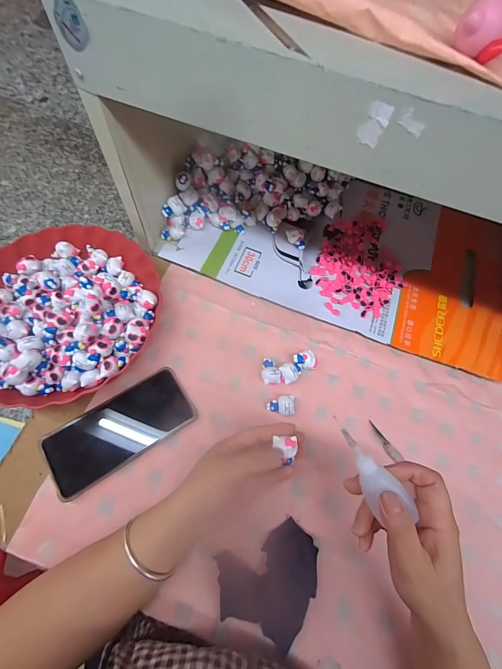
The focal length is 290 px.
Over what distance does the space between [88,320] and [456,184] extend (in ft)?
1.262

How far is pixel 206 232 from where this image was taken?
455mm

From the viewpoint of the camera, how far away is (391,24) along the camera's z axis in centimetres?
18.7

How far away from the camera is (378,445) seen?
14.51 inches

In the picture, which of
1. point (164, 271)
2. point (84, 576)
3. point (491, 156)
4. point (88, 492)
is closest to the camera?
point (491, 156)

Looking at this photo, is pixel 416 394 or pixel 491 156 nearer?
pixel 491 156

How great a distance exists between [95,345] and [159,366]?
82mm

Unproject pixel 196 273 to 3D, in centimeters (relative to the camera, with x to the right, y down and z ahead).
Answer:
(-8.0, -9.0, 42.9)

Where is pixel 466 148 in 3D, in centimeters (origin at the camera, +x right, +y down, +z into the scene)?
(14.2, -12.3, 19.2)

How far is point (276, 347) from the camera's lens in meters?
0.405

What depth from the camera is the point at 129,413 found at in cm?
35.9

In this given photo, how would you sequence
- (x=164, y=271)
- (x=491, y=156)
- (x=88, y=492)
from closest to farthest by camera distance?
(x=491, y=156) → (x=88, y=492) → (x=164, y=271)

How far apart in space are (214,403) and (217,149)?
370 mm

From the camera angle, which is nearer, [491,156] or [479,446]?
[491,156]

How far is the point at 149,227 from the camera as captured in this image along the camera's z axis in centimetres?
40.1

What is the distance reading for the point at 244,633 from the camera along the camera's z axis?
10.96 inches

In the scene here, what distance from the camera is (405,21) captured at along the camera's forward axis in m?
0.185

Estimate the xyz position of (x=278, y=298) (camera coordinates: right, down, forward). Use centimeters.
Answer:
(4.0, -5.2, 42.4)

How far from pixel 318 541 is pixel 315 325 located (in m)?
0.267

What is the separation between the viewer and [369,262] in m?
0.457

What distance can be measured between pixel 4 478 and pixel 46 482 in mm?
49

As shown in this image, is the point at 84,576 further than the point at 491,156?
Yes

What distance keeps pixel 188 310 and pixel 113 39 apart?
0.278m
